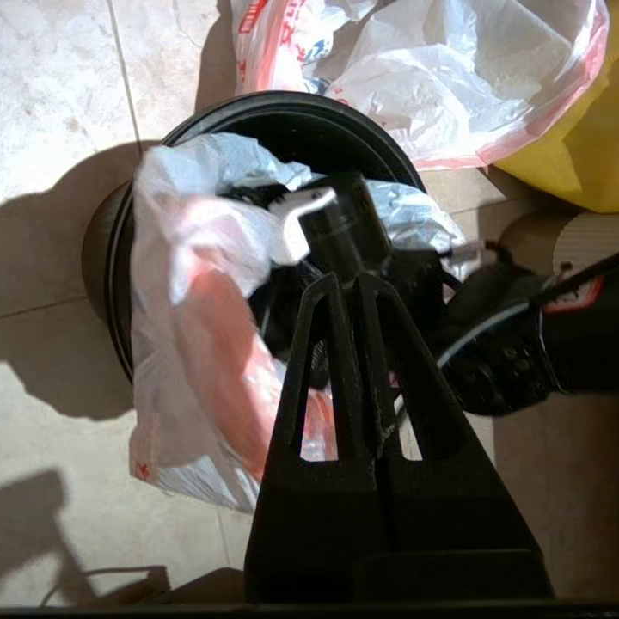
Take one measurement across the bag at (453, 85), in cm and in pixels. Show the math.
True size ≈ 29.2 cm
Edge pixels: (238, 85), (589, 85)
Apparent size = 589 − 238 = 351 px
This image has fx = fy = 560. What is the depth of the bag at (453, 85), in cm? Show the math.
Distance from the camera = focal length × true size ÷ apparent size = 560 × 29.2 ÷ 351 = 46.6 cm
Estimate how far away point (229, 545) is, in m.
0.671
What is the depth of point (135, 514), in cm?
60.6
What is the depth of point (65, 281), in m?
0.547
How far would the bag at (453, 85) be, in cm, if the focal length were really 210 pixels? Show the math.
Distance from the camera = focal length × true size ÷ apparent size = 210 × 29.2 ÷ 351 = 17.5 cm
